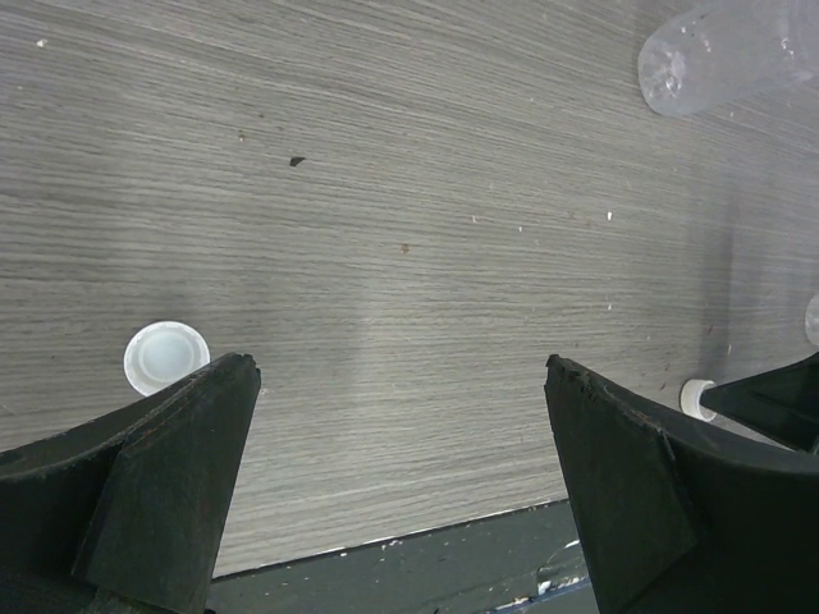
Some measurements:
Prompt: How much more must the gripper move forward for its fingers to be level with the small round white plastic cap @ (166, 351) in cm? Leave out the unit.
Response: 3.1

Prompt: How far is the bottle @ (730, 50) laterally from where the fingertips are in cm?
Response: right 19.6

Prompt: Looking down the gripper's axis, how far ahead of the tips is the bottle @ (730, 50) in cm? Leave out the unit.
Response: 22.5

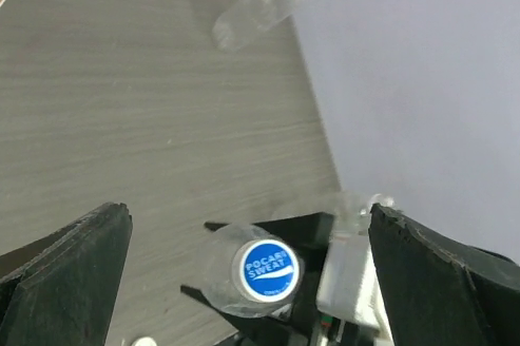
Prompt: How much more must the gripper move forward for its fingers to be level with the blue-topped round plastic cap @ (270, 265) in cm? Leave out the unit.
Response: 0.9

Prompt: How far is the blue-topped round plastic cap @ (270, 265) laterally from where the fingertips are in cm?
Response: right 0.9

